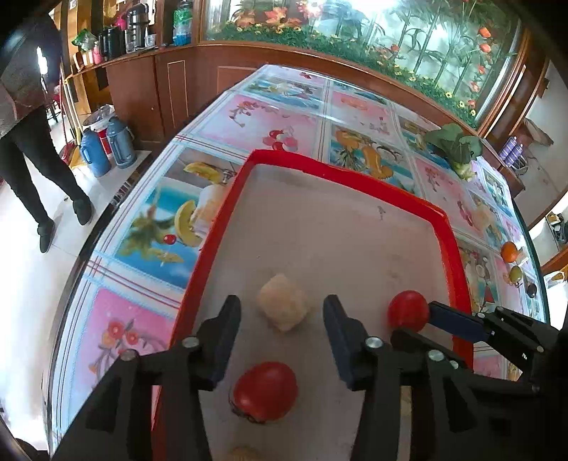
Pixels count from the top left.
the beige chunk seen at [280, 300] width - 1.2 in.
the beige chunk seen at [280, 300] depth estimate - 4.8 in.
